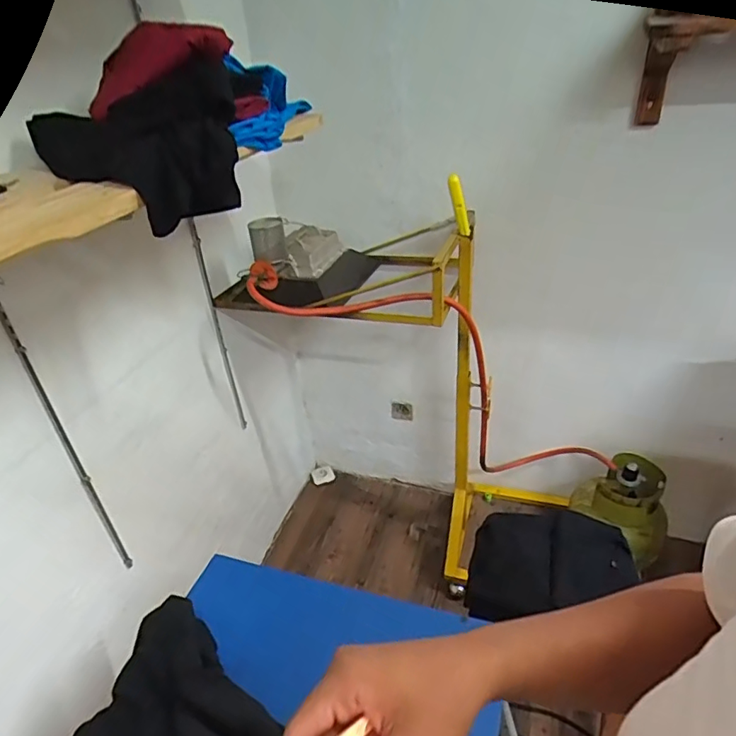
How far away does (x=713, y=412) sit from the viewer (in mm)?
1500

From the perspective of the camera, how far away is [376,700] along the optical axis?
0.329m

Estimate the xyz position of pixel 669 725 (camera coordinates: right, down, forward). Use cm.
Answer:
(13.9, 16.5, 24.6)

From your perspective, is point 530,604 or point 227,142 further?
point 530,604

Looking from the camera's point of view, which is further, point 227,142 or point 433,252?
point 433,252

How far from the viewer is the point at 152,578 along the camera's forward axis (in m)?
1.237

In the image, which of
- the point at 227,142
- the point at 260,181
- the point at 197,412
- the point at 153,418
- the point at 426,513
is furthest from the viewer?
the point at 426,513

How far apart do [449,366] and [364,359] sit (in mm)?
287

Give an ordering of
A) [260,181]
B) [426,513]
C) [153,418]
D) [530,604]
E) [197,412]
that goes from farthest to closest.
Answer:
1. [426,513]
2. [260,181]
3. [197,412]
4. [153,418]
5. [530,604]

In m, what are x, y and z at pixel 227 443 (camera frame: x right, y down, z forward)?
(-0.395, 0.212, 1.500)

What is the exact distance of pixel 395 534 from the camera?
185.1cm

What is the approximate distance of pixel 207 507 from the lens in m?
1.424

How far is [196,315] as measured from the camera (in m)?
1.304

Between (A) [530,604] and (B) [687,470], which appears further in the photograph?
(B) [687,470]

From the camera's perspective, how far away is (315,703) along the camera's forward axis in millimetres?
335

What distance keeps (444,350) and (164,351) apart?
2.572 feet

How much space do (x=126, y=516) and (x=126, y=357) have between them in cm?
35.2

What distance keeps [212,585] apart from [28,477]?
0.389 meters

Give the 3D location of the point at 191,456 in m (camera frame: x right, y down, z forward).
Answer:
(-0.454, 0.228, 1.372)

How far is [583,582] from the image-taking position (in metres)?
0.983

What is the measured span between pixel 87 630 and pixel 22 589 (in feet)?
0.714

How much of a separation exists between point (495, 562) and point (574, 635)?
67.6 cm

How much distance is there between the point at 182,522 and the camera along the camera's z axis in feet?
4.395
